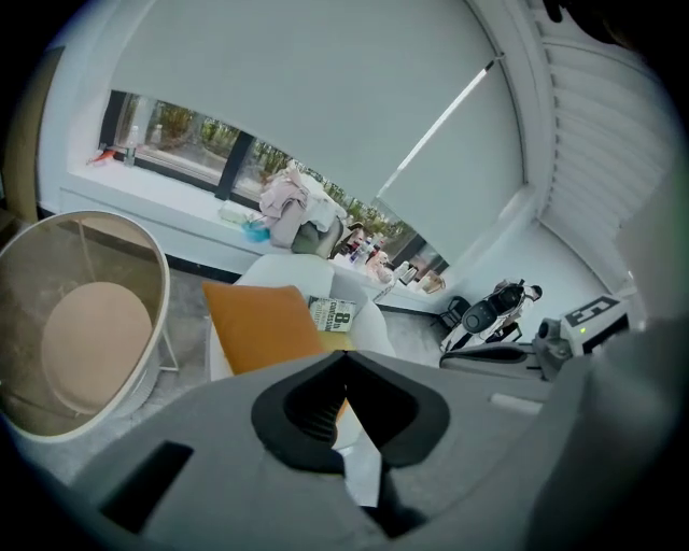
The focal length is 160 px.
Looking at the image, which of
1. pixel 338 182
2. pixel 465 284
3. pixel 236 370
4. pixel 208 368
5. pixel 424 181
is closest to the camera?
pixel 236 370

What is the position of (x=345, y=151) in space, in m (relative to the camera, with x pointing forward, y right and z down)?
(0.762, 0.000, -0.649)

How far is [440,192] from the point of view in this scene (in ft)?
3.79

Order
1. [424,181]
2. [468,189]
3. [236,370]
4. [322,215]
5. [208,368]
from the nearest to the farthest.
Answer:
[236,370] < [208,368] < [322,215] < [424,181] < [468,189]

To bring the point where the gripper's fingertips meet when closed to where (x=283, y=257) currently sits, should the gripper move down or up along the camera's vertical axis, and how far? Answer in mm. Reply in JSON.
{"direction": "up", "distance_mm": 116}

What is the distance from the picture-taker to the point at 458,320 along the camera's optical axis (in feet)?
8.15

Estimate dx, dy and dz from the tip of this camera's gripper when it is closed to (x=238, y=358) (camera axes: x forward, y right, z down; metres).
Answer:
(0.212, -0.264, 0.159)

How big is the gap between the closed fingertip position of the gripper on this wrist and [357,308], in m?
0.85

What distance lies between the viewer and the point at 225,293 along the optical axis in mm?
382

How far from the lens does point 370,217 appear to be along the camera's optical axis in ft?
4.76

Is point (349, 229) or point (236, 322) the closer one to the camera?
point (236, 322)

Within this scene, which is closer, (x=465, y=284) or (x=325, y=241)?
(x=325, y=241)

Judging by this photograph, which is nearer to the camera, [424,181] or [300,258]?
[300,258]

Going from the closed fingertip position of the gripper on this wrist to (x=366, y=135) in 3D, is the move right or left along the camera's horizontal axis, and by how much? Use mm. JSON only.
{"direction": "right", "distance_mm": 109}

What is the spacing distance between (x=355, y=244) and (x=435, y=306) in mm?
1987

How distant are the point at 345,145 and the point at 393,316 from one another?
5.937 ft

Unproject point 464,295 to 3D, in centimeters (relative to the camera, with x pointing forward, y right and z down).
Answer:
(251.4, 213.8, 43.9)

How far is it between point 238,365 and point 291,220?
634 millimetres

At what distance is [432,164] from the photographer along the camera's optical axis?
95.8 centimetres

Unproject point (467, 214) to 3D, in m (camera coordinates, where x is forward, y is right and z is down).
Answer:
(1.459, 1.322, -0.609)

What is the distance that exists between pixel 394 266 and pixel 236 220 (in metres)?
1.57

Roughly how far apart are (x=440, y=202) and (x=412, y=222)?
1.041 ft

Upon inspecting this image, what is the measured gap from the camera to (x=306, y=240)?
83.4cm

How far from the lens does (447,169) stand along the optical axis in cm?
101.6

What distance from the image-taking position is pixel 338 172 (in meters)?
0.84

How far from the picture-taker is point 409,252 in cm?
169.1

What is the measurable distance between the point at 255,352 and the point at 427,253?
2.10 metres
